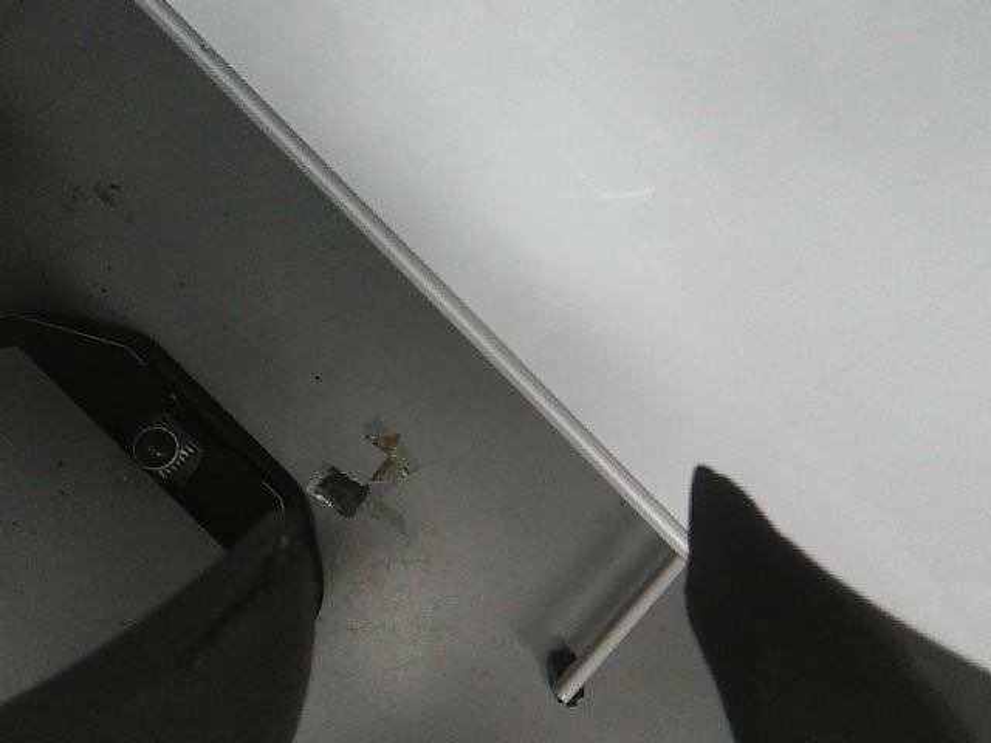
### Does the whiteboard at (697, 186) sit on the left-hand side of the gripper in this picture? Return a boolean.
False

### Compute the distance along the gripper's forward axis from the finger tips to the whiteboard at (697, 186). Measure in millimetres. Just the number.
234

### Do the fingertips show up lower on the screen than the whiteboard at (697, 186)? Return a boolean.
True

